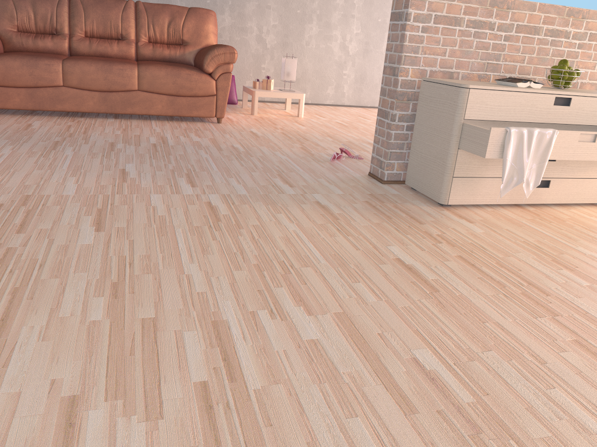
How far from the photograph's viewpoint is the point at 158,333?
132 cm

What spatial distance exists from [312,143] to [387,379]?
296 centimetres

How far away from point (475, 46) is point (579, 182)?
0.94m

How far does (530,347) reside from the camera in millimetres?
1416

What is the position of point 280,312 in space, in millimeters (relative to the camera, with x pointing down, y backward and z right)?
(255, -1482, -53)

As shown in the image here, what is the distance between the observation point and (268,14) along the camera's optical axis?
19.6ft

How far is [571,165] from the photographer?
9.10 ft

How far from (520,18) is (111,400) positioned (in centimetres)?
288

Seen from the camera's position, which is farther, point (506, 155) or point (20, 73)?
point (20, 73)

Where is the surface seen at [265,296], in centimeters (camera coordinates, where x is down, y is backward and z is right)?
(22, -156, -10)

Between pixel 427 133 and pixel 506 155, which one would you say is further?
pixel 427 133

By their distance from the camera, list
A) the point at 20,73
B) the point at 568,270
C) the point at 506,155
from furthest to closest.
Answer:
the point at 20,73 > the point at 506,155 > the point at 568,270

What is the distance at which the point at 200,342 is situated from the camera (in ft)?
4.27

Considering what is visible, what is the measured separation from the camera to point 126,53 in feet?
15.2

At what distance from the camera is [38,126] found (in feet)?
12.2

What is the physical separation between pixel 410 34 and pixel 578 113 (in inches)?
37.6

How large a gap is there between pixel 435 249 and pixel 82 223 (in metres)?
1.39

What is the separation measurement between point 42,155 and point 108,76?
54.7 inches

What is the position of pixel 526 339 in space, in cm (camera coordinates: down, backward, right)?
(33, -146, 64)

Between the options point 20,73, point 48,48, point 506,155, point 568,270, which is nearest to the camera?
point 568,270

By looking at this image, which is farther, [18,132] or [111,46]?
[111,46]

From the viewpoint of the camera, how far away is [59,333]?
50.7 inches

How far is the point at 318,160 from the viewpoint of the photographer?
3.44 metres
